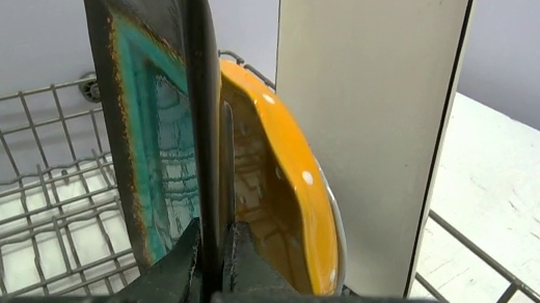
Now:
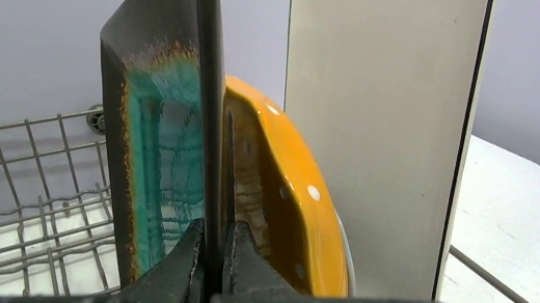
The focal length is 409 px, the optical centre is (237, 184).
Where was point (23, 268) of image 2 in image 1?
[31, 236]
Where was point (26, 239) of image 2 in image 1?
[30, 208]
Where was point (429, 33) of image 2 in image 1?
[416, 15]
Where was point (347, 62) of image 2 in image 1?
[337, 36]
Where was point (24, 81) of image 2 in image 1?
[15, 52]
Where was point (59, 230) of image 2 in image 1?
[61, 199]
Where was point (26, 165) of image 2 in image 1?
[23, 136]
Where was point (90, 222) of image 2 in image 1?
[91, 189]
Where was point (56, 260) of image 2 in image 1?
[62, 228]
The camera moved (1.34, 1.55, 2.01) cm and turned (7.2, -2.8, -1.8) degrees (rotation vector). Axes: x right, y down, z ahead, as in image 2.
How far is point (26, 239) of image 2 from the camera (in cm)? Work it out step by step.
Match in image 1: (30, 208)
Lens distortion: small
Without the rotation = (30, 208) rotated by (-7.2, 2.8, 1.8) degrees = (50, 253)
Parallax in x = 50 - 26 = 24 px
Pixels from centre = 50 - 237 = -187 px
Depth = (focal length * move right - pixels from centre * move ahead) / parallax = (409 * 1.34 - (-187) * 2.01) / 24 = (548.06 - (-375.87)) / 24 = 923.93 / 24 = 38.5 cm
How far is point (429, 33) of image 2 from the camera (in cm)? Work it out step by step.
Match in image 1: (416, 15)
Lens distortion: small
Without the rotation = (416, 15) rotated by (-7.2, 2.8, 1.8) degrees = (437, 75)
Parallax in y = 75 - 33 = 42 px
Pixels from centre = 75 - 184 = -109 px
Depth = (focal length * move down - pixels from centre * move ahead) / parallax = (409 * 1.55 - (-109) * 2.01) / 42 = (633.95 - (-219.09)) / 42 = 853.04 / 42 = 20.3 cm
